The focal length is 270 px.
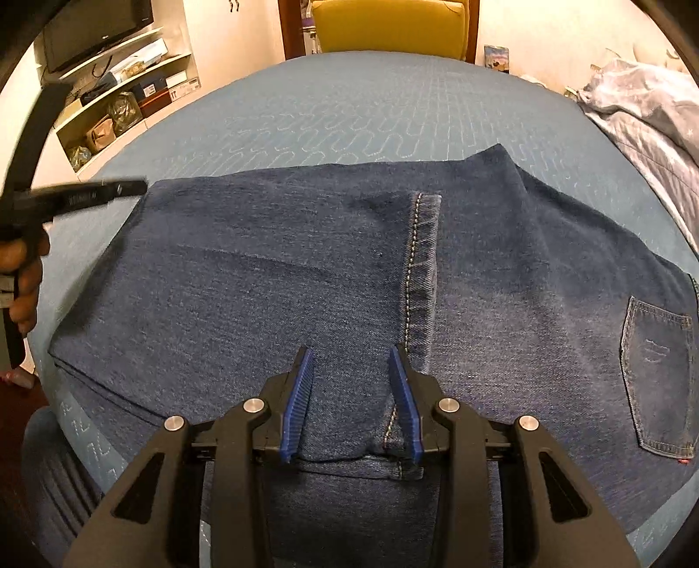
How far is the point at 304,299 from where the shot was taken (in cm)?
14.9

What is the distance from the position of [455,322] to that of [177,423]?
0.435 ft

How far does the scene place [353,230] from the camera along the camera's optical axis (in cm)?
17.7

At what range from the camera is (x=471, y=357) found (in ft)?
0.410

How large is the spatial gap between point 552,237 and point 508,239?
5.1 centimetres

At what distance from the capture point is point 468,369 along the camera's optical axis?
0.121m

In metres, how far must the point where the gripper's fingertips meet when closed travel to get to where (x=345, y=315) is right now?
0.029

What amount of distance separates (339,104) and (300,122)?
0.097 m

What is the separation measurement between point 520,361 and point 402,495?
8.8cm

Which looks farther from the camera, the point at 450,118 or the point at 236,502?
the point at 450,118

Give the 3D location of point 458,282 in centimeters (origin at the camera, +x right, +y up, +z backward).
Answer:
(6.3, 0.7, -15.2)

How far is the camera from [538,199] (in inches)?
7.65

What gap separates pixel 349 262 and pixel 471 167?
0.164 metres

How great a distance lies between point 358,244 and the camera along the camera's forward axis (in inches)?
6.69

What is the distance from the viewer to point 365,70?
0.587m

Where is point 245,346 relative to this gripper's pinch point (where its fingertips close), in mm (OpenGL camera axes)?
(-57, 9, -6)

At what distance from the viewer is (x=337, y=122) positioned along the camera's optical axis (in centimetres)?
31.3

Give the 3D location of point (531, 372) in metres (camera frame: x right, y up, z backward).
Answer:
(0.093, -0.040, -0.116)

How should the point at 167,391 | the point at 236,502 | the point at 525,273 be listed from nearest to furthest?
the point at 236,502 < the point at 167,391 < the point at 525,273

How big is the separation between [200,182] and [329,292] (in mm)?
179

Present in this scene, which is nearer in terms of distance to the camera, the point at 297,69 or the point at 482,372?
the point at 482,372

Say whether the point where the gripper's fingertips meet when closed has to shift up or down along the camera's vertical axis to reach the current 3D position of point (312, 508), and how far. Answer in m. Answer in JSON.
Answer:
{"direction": "down", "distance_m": 0.055}

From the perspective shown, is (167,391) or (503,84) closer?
(167,391)

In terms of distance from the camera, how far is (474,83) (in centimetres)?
53.6

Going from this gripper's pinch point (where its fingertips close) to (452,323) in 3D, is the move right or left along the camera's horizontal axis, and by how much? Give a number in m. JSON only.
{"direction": "right", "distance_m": 0.052}

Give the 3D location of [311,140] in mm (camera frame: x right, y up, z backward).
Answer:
(-46, 179, -279)

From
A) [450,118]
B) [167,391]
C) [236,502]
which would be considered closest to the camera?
[236,502]
